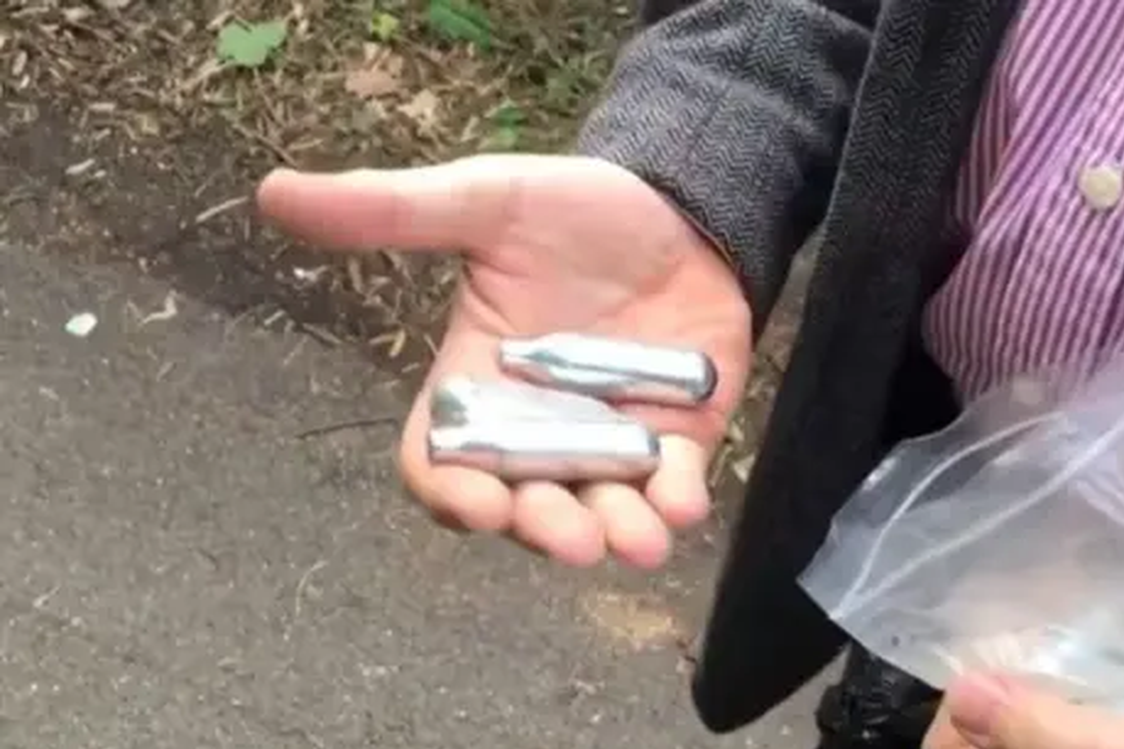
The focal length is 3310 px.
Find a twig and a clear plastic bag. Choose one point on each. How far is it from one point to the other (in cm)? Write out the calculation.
Twig: at (346, 427), depth ~ 167.5 cm
Clear plastic bag: at (1061, 554), depth ~ 90.1 cm
Gap in the image plane ~ 29.9 cm
Depth gap = 167.5 - 90.1 = 77.4 cm
Total distance = sqrt(gap in the image plane**2 + depth gap**2) = sqrt(29.9**2 + 77.4**2) = 83.0 cm
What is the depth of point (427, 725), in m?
1.522
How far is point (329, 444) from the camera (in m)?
1.662
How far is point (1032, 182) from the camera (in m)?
0.882
